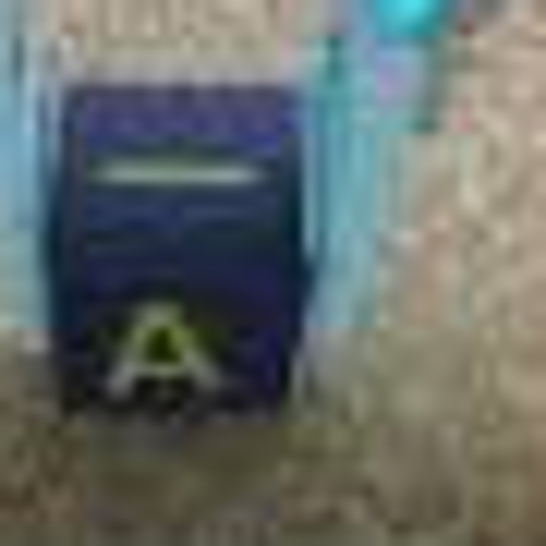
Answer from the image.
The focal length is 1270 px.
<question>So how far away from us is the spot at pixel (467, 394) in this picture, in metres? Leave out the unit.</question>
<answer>0.215</answer>
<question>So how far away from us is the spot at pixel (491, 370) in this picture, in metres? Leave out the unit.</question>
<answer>0.218</answer>
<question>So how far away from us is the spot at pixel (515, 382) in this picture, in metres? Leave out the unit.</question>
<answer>0.218</answer>
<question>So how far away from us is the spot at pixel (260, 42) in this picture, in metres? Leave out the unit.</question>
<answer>0.260</answer>
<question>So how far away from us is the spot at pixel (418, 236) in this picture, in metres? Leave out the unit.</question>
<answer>0.234</answer>
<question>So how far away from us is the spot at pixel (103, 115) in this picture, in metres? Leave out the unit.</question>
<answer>0.189</answer>
